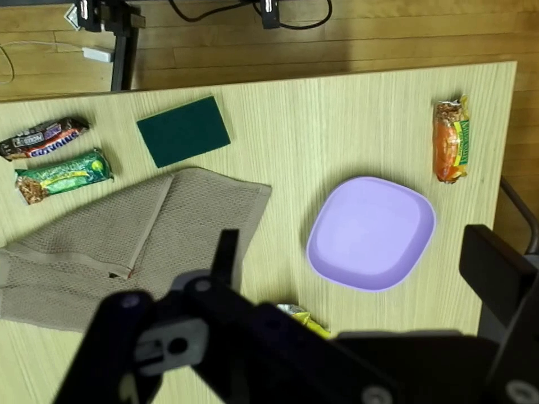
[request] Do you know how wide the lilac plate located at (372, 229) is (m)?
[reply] 0.179m
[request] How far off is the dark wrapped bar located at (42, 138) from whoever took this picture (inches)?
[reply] 21.2in
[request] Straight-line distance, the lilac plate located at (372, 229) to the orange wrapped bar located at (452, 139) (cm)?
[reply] 18.0cm
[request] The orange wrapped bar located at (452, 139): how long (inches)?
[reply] 4.8in
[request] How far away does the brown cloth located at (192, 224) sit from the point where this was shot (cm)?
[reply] 62.5cm
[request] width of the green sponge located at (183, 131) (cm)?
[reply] 7.0cm
